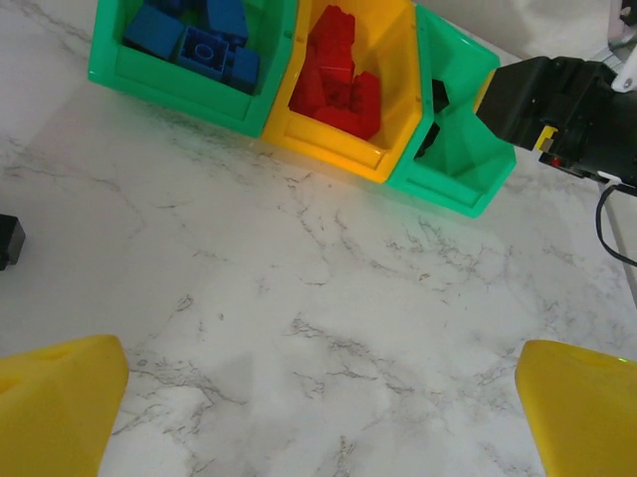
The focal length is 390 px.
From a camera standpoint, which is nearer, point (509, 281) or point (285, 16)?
point (285, 16)

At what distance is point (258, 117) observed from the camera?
11.49 inches

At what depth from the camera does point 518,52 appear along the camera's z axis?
662 millimetres

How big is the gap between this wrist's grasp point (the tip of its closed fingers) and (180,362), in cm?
18.8

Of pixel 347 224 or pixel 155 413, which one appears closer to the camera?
pixel 155 413

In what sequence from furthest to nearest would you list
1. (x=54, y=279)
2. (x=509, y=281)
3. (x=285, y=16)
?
1. (x=509, y=281)
2. (x=285, y=16)
3. (x=54, y=279)

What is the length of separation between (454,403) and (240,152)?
291 mm

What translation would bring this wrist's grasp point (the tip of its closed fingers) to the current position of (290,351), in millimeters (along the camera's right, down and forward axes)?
(-21, 56, 195)

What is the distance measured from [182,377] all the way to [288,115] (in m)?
0.200

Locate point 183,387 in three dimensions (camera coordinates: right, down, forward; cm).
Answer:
(-8.6, 9.6, 24.8)

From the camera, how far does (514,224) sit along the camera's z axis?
0.481m

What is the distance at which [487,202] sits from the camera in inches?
15.37

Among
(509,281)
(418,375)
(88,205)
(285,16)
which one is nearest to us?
(88,205)

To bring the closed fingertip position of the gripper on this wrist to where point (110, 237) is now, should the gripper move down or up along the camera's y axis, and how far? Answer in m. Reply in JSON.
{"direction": "up", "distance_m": 0.030}

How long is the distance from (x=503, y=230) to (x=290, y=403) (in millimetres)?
332

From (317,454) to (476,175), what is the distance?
0.304 m

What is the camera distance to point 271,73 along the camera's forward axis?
0.277 metres

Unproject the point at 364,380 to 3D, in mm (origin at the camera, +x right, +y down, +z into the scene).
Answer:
(38, 116, 313)

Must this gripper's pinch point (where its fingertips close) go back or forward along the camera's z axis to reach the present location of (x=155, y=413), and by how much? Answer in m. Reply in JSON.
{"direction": "forward", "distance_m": 0.141}

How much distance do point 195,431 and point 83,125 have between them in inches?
8.65

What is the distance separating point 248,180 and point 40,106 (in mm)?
149

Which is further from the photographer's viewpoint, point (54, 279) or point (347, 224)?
point (347, 224)

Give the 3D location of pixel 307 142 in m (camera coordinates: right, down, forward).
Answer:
(-0.008, -0.077, 0.319)

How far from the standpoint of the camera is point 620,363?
0.253ft

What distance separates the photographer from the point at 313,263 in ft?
1.062

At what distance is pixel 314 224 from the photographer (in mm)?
337

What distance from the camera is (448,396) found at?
34.8cm
